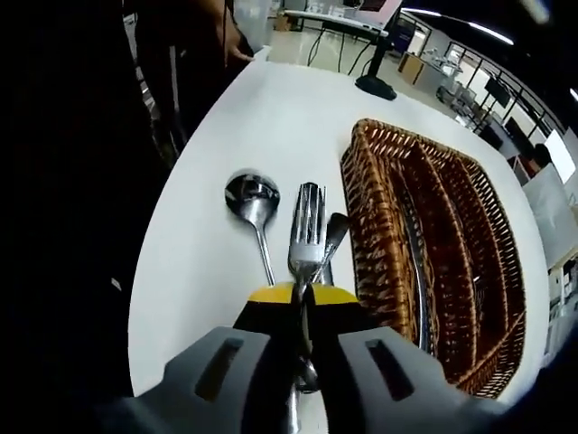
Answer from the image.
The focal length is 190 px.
**Question:** Point x=149, y=236 — depth in centimetres? Reply in plain English.
**Answer:** The range from the camera to point x=149, y=236 is 12.5cm.

**Question:** From this vantage point, how far off is point x=186, y=211 in centimetres? Reply in plain English.
**Answer:** Relative to the camera, point x=186, y=211 sits at a depth of 14.5cm.

**Question:** Along the optical axis, what's the offset from point x=368, y=290 to point x=436, y=214 in centimetres? Reply in plain English.
**Answer:** The depth gap between point x=368, y=290 and the farther point x=436, y=214 is 3.1cm.

**Question:** Given point x=281, y=201 and point x=179, y=310, return the one farther from the camera. Reply in plain English.
**Answer:** In terms of distance to the camera, between point x=281, y=201 and point x=179, y=310 the larger belongs to point x=281, y=201.

**Question:** Give the depth of point x=388, y=227 relative to the camera. In centimetres, please. Reply in plain English.
**Answer:** The depth of point x=388, y=227 is 10.9cm.

**Question:** What distance is there between point x=368, y=290 and point x=281, y=201 in centimetres? Reply in plain English.
**Answer:** The 3D distance between point x=368, y=290 and point x=281, y=201 comes to 10.2cm.

